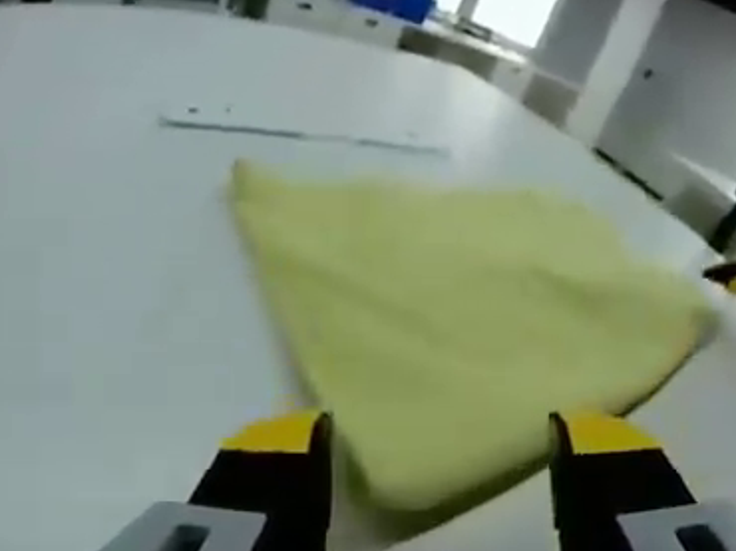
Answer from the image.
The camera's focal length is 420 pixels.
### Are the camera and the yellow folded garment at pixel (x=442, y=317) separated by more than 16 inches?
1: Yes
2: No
2: No

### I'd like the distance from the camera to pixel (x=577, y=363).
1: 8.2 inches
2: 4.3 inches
1: 8.2 inches

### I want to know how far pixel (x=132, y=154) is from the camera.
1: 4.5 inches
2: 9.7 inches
2: 9.7 inches

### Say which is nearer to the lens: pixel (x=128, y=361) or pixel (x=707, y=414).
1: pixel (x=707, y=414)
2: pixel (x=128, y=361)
2: pixel (x=128, y=361)

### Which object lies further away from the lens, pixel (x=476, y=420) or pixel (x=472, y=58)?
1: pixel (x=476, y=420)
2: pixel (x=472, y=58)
2: pixel (x=472, y=58)

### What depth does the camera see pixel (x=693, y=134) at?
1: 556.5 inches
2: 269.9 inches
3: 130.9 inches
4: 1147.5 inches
3: 130.9 inches

